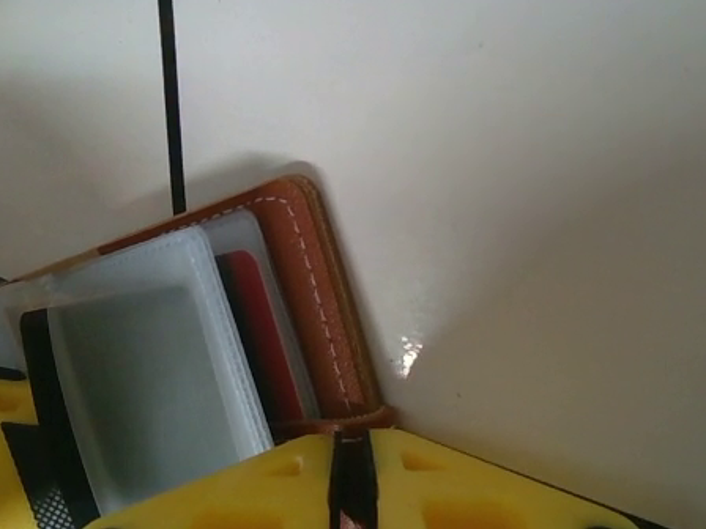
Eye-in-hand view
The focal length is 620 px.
### Depth to point (207, 98), please.
It's about 10.7 cm away.

### Compare the depth of point (104, 24) and point (386, 170). Which is farther?
It's point (104, 24).

### How far is point (71, 79) beyond point (306, 484) as seen from the camera?
I'd say 5.3 cm.

### What distance is point (448, 526) from the camera at?
Approximately 7.3 cm.

### Say the depth of point (687, 287).
Estimated at 7.1 cm.

### I'd like to know the distance between point (386, 170) and point (687, 287).
Close to 4.1 cm.

